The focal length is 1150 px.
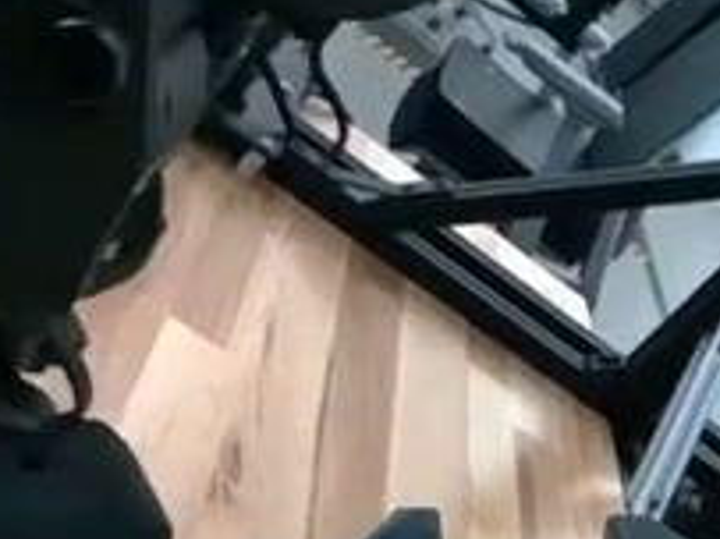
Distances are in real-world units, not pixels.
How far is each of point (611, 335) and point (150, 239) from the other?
121.38 inches

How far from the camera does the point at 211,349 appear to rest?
551 mm

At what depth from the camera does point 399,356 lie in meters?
0.670

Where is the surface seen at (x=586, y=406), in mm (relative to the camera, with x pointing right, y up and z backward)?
(158, -95, -788)

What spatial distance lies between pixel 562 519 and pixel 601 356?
0.594 ft

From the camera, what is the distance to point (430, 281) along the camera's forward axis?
2.490ft

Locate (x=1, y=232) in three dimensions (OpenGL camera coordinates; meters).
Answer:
(-0.059, 0.006, -0.195)

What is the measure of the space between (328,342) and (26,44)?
44.8cm

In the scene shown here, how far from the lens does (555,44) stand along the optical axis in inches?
75.36

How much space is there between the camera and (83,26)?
0.188 meters

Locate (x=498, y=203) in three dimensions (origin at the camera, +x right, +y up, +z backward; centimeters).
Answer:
(8.7, 4.0, -72.5)

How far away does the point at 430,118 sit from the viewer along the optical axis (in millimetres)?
2126

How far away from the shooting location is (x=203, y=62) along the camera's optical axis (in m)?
0.229

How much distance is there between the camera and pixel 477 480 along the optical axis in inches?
24.32

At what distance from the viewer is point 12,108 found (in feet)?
0.624

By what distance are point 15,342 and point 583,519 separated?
1.667 feet
